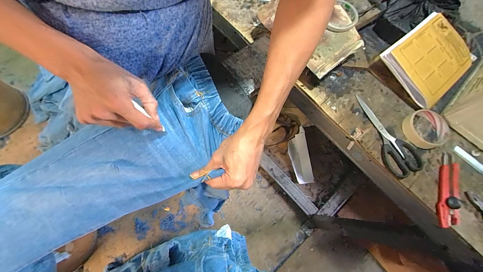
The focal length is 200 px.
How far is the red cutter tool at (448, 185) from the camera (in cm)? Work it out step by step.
Edge pixels: (448, 153), (448, 228)
Actual size parallel to the image plane ≈ 14.4 cm
Apparent size = 228 − 153 = 75 px
Depth = focal length × actual size ÷ apparent size = 200 × 14.4 ÷ 75 = 38.4 cm
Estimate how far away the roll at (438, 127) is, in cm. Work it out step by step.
Edge pixels: (401, 129), (449, 129)
Actual size parallel to the image plane ≈ 10.1 cm
Apparent size = 449 − 401 = 48 px
Depth = focal length × actual size ÷ apparent size = 200 × 10.1 ÷ 48 = 42.1 cm
